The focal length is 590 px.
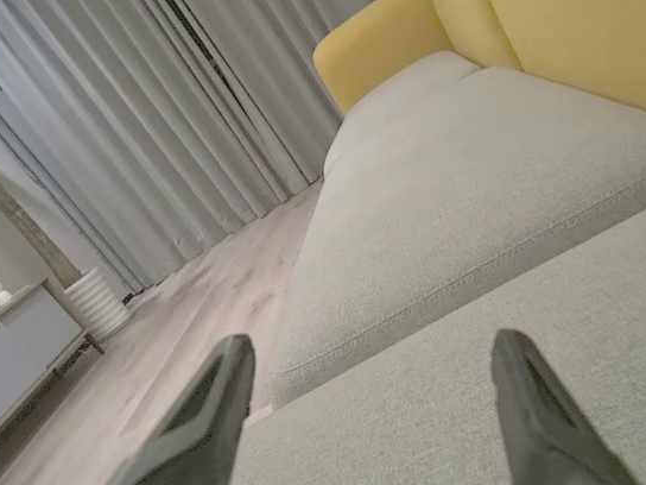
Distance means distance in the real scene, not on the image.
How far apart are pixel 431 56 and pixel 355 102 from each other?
1.539 feet

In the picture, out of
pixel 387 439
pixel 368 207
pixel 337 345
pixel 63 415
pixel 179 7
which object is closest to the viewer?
pixel 387 439

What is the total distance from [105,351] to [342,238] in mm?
2624

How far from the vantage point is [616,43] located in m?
0.74

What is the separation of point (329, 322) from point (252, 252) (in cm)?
245.5

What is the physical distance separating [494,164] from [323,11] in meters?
3.00

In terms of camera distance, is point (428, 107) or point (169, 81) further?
point (169, 81)

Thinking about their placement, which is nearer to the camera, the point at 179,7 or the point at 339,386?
the point at 339,386

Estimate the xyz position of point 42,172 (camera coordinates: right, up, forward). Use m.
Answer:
(-1.784, 0.432, 3.918)

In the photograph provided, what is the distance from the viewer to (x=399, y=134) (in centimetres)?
126.8

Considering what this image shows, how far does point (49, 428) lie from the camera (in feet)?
8.12

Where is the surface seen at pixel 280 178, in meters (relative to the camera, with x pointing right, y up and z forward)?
(-0.261, 0.393, 3.792)

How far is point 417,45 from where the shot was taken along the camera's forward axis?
8.681ft

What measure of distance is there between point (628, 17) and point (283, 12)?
10.066ft

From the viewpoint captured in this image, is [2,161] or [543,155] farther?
[2,161]

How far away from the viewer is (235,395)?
0.09 metres

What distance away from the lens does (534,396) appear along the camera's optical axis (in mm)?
85

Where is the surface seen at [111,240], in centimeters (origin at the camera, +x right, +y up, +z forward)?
(-140.3, 0.2, 401.9)

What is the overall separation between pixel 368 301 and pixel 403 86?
1586 mm

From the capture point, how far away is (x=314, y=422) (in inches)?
16.67

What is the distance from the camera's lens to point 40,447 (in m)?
2.29

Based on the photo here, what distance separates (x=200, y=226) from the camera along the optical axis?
394.4 centimetres

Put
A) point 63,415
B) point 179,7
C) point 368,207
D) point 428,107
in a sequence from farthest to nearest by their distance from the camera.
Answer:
1. point 179,7
2. point 63,415
3. point 428,107
4. point 368,207
